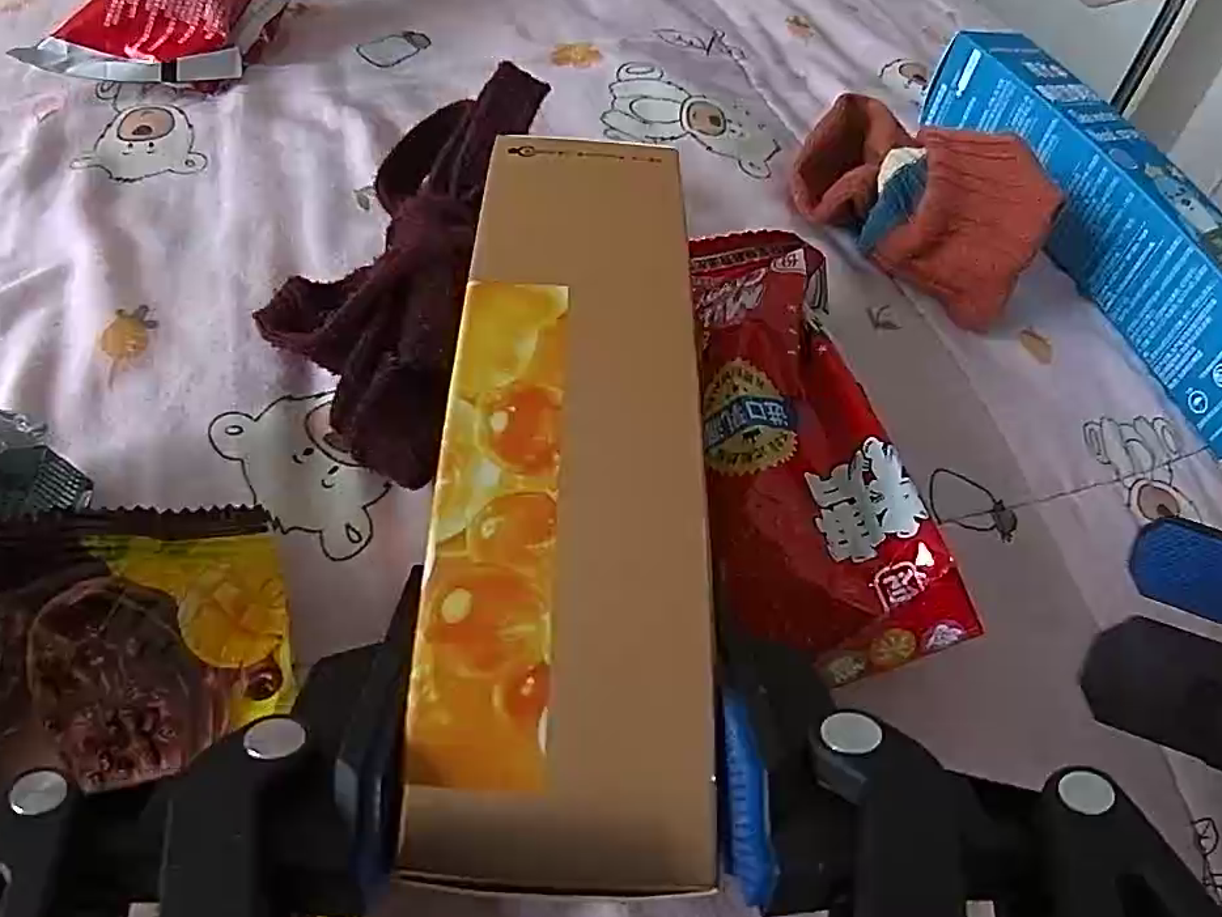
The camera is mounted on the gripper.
**Question:** If the tan box near (572,483) were pushed to the orange sock, would it move closer to the viewer or farther from the viewer?
**Answer:** farther

**Question:** Depth from the camera, the red wrapper as reference: is the orange sock closer or farther?
**Answer:** farther

**Question:** With the gripper fingers opening to 60 millimeters, is the tan box near (572,483) narrow enough to fit between them?
**Answer:** yes

**Question:** which direction does the orange sock need to be dragged to reach the tan box near (572,483), right or left?
**Answer:** left

